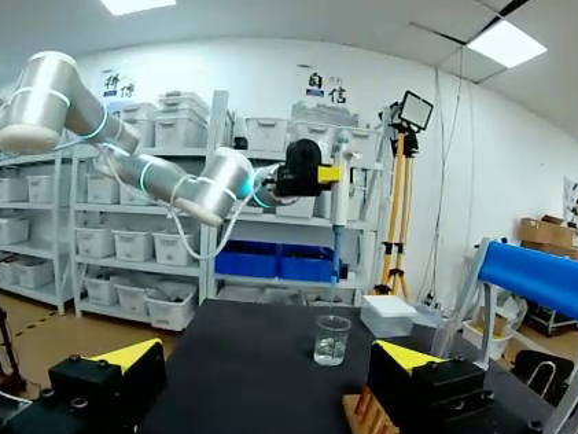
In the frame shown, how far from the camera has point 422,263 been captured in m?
2.56

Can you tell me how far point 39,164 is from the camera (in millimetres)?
2216

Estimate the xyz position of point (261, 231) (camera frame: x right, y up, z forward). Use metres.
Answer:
(-0.235, -0.122, 2.472)

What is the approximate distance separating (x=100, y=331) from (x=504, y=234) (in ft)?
13.31

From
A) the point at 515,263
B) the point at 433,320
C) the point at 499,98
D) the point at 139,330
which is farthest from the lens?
the point at 499,98

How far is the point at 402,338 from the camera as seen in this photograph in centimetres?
61.0

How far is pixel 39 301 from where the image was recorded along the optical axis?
193.4 centimetres

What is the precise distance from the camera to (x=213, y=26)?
7.147 ft

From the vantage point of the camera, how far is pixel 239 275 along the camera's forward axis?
74.05 inches

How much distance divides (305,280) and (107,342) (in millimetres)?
1472

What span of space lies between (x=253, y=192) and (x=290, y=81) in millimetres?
2109

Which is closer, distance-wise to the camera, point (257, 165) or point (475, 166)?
point (257, 165)

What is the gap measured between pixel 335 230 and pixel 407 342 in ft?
1.16

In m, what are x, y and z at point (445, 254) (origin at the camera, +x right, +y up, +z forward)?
(1.580, -0.346, 2.594)

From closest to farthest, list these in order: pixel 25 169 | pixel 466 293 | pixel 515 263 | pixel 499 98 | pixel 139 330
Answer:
pixel 515 263, pixel 466 293, pixel 139 330, pixel 25 169, pixel 499 98

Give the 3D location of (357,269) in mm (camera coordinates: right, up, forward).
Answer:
(574, -431, 2336)

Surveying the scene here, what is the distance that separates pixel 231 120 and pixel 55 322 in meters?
2.23

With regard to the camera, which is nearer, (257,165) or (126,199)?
(126,199)

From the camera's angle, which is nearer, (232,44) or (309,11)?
(309,11)

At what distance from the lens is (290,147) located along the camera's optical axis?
55.3 centimetres

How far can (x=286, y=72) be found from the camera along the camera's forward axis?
7.887ft

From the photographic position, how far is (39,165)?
7.280 feet

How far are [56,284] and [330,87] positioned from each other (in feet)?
9.74
